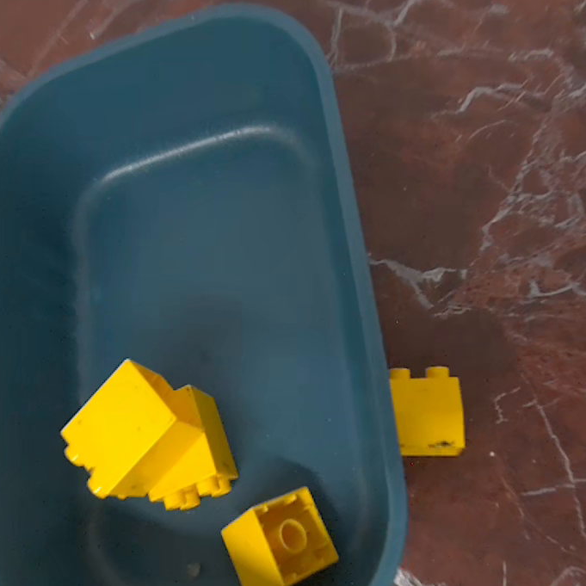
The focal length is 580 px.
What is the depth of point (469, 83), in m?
0.278
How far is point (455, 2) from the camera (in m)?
0.288
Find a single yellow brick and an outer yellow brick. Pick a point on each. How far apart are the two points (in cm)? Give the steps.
Single yellow brick: at (279, 545), depth ~ 23.7 cm
Outer yellow brick: at (427, 410), depth ~ 22.6 cm
Difference across the image ~ 7.7 cm
Depth difference = 23.7 - 22.6 = 1.1 cm
Straight-line distance = sqrt(difference across the image**2 + depth difference**2) = sqrt(7.7**2 + 1.1**2) = 7.8 cm
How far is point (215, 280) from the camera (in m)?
0.292
